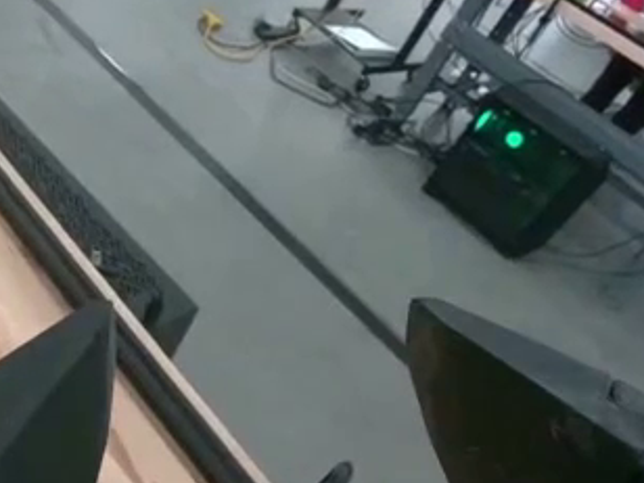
What's the depth of the spot at pixel (x=59, y=34) in this frame (centimetres)?
Approximately 243 cm.
Find how much deeper the spot at pixel (x=502, y=201) is than the spot at pixel (x=7, y=84) in this image. (Unit: centimetres)
Approximately 65 cm.
what depth is the spot at pixel (x=538, y=354) at
(Unit: centimetres)
Approximately 9 cm.
Am I right that the spot at pixel (x=448, y=147) is closer to the camera than the spot at pixel (x=331, y=220), or not? (yes/no)
No.
How far does the camera sit from the spot at pixel (x=396, y=44) (centimetres)?
Approximately 359 cm.
Next, the distance between the spot at pixel (x=448, y=147) and the spot at pixel (x=331, y=220). (Unit: centimetres)
Approximately 85 cm.
Checking: how far is the spot at pixel (x=59, y=34) from the spot at pixel (x=502, y=201) (centimetres)?
Approximately 180 cm.
